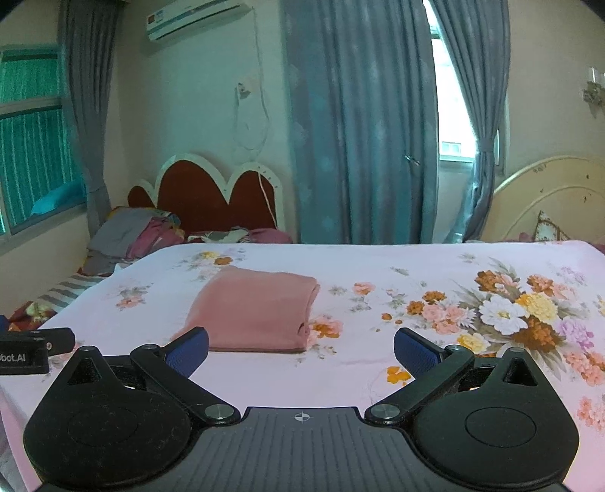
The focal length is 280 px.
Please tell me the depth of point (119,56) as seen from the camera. It's roughly 1612 mm from the lens.
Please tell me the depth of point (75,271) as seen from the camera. It's roughly 1600 mm from the lens.
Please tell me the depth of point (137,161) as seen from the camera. It's roughly 1968 mm from the lens.
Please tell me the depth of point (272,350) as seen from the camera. It's roughly 460 mm from the lens.
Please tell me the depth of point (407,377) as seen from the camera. It's roughly 374 mm from the lens.
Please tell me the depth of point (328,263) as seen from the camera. It's roughly 787 mm from the lens.
